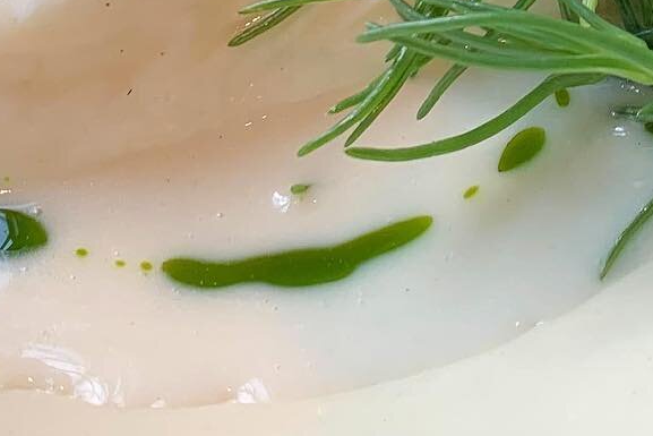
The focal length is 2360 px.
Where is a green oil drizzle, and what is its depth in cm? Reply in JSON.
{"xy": [297, 262], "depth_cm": 20.4}
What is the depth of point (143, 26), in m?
0.209
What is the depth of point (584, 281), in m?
0.196
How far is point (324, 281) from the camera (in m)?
0.202
